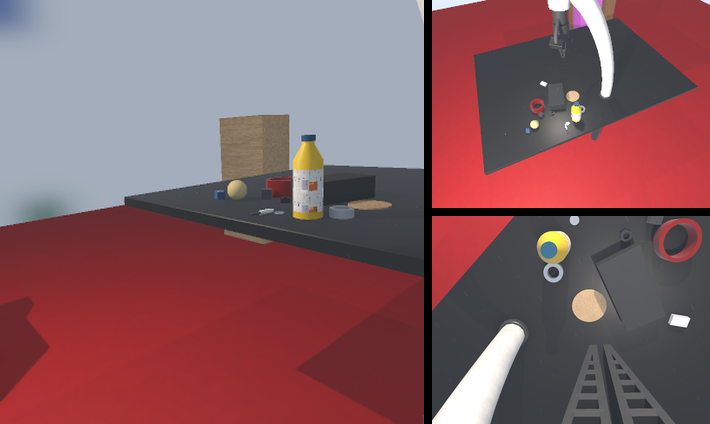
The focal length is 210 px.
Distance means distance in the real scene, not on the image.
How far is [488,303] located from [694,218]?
0.595 meters

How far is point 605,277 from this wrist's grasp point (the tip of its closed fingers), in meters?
0.419

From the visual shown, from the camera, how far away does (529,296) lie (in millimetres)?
609

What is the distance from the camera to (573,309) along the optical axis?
2.013 feet

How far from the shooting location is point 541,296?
60.7 cm

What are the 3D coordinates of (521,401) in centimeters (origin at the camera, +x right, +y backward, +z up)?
(-18.2, -77.2, -30.2)

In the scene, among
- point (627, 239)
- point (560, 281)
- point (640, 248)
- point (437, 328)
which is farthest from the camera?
point (437, 328)

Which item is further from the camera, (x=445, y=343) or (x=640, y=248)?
(x=445, y=343)

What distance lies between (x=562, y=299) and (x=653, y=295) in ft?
0.803

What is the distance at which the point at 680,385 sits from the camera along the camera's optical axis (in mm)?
706

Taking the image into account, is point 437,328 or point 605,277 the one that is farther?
point 437,328

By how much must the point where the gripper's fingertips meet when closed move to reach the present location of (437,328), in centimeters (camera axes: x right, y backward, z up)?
(-44.3, -54.5, -0.8)

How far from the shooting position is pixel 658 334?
25.04 inches

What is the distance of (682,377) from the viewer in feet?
2.278

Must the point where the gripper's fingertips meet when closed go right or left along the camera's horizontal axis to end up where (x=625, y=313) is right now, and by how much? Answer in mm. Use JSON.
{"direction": "right", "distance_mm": 127}

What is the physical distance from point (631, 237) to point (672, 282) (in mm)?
169

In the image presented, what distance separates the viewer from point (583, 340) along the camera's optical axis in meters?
0.658

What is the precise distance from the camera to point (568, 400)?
759mm

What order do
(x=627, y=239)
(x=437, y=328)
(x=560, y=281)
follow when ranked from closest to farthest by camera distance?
(x=627, y=239) < (x=560, y=281) < (x=437, y=328)

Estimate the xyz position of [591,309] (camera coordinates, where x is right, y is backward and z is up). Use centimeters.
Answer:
(5.9, -61.1, 3.1)

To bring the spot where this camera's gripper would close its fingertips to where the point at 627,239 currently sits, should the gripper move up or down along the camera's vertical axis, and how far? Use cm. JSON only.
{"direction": "up", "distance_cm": 22.0}

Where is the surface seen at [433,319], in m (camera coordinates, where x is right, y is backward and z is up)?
(-0.432, -0.655, 0.002)

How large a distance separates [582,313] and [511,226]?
299mm

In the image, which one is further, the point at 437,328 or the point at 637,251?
the point at 437,328

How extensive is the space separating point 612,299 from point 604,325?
11.6 centimetres

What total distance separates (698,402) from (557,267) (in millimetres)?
670

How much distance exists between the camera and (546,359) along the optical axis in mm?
692
